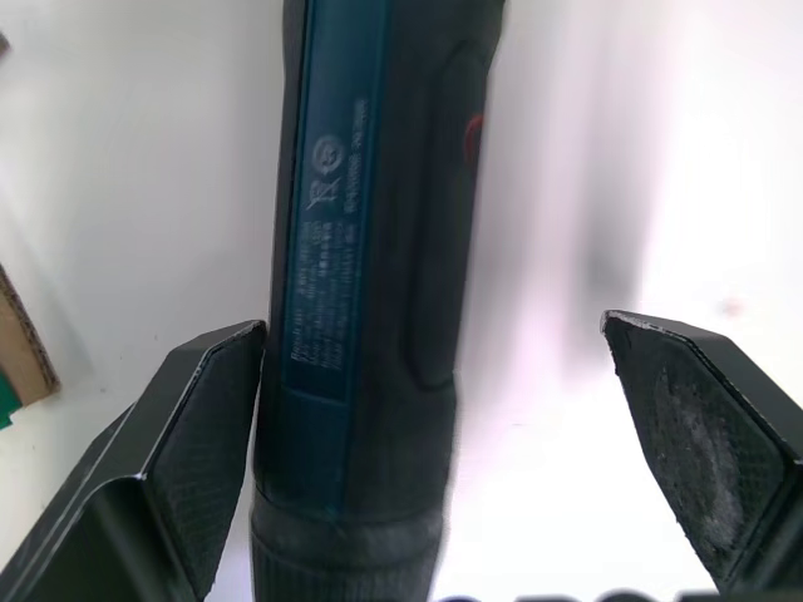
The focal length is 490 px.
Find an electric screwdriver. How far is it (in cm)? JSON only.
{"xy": [385, 75], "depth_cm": 7.3}
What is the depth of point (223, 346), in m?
0.077
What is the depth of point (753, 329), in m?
0.110
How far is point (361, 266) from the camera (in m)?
0.076
